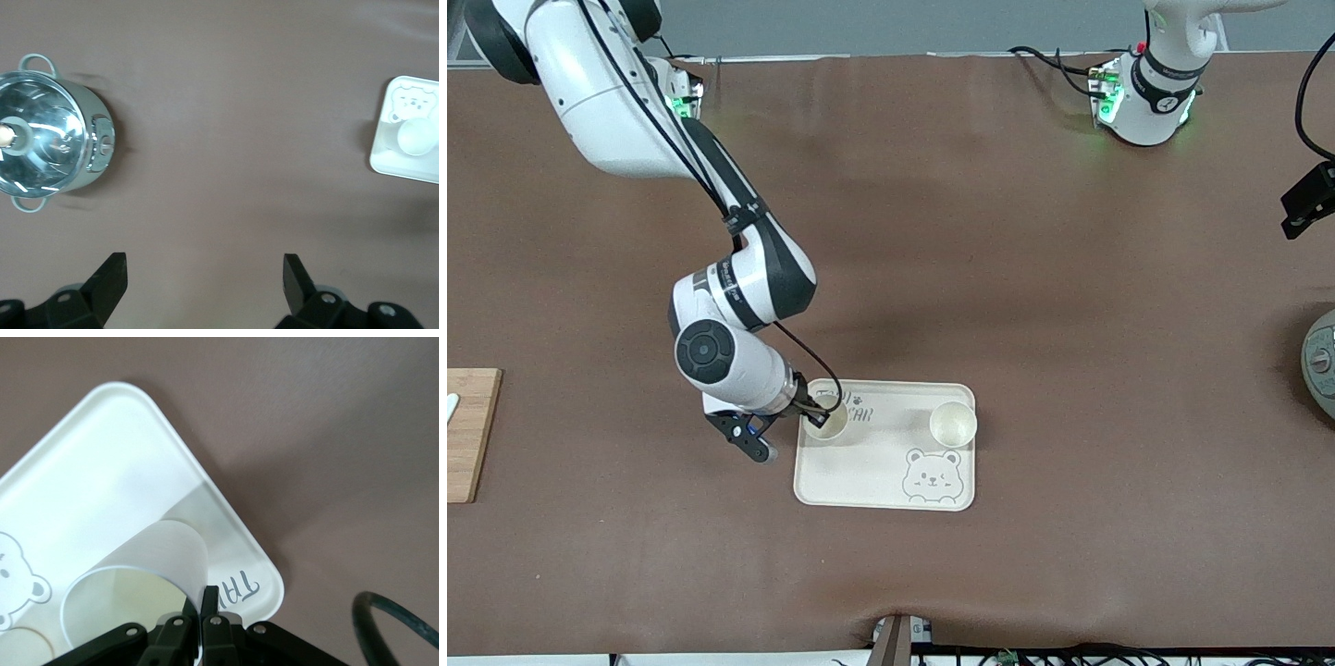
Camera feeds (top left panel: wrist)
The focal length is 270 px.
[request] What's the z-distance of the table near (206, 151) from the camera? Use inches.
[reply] 24.7 in.
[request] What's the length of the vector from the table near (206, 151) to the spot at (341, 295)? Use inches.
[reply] 19.2 in.
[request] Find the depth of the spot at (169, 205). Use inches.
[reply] 25.4 in.
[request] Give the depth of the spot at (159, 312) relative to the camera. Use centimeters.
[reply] 67.7 cm.
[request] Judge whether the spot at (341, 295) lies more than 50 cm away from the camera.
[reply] Yep.
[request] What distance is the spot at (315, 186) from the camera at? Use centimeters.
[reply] 62.7 cm.
